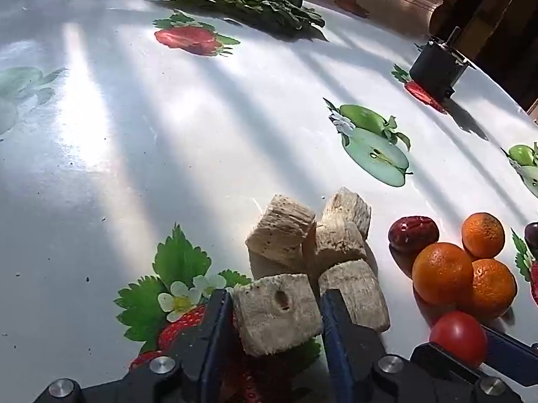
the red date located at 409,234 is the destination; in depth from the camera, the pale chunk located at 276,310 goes farther
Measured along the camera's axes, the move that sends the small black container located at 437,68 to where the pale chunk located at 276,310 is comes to 0.19 metres left, 0.20 metres down and 0.24 metres back.
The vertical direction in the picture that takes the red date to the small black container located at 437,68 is up.
